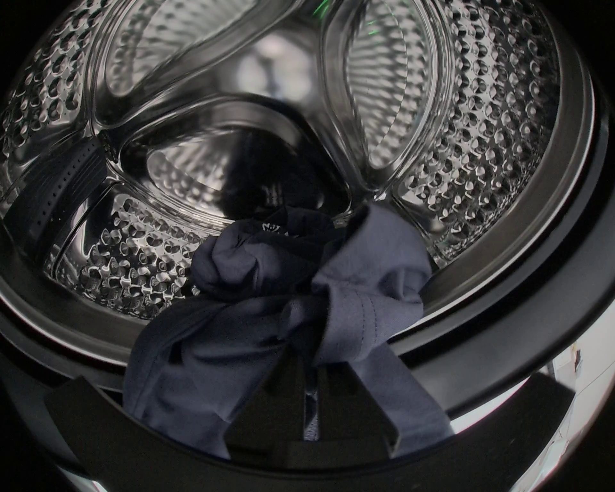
Depth-wise, the spot at (337, 132) or the spot at (241, 110): which comes first?
the spot at (241, 110)
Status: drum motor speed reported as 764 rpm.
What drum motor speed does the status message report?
The reported drum motor speed is 764 rpm.
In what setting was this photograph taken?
Inside a washing machine's opening
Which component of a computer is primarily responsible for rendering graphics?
The graphics processing unit (GPU)
In this picture, how far from the camera is the drum @ (192, 160)?
19.0 cm
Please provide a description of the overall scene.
The photograph looks into a shiny, perforated metal drum with a black paddle on its left side. A dark blue-grey piece of fabric is bunched up at the front, draped over the dark gripper at the bottom of the image. A light-coloured surface is partly visible at the lower right.
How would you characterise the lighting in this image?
Dim, with bright reflections on the metal
